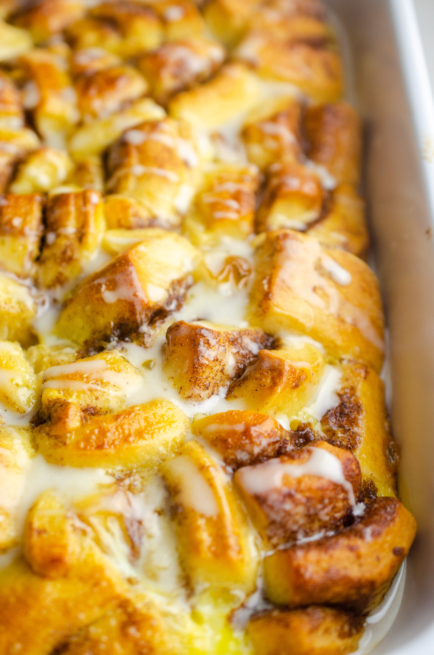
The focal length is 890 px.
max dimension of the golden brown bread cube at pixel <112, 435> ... 47 mm
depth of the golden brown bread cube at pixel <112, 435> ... 275 mm
